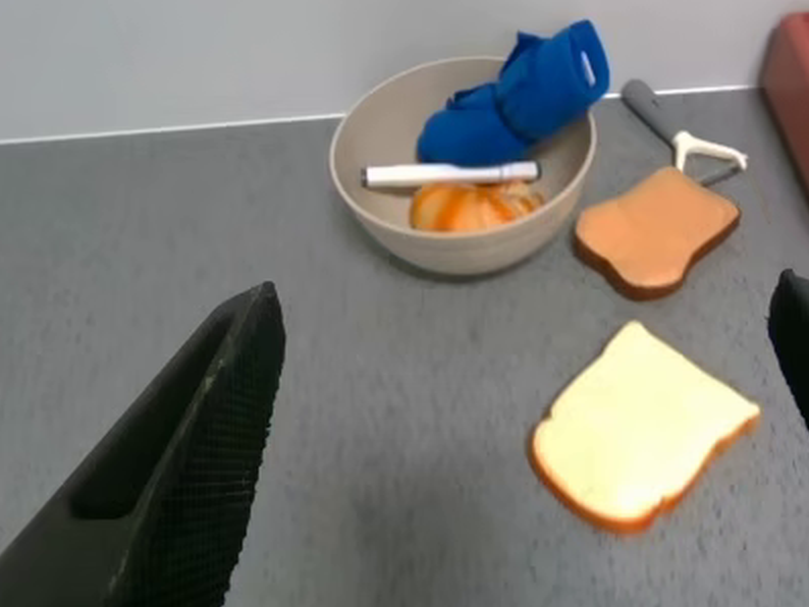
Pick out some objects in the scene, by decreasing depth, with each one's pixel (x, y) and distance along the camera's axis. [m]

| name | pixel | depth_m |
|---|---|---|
| beige bowl | [384, 127] | 0.541 |
| white marker | [390, 176] | 0.526 |
| brown toast slice | [646, 239] | 0.510 |
| orange pumpkin | [437, 206] | 0.508 |
| blue rolled cloth | [545, 84] | 0.478 |
| white bread slice | [630, 434] | 0.429 |

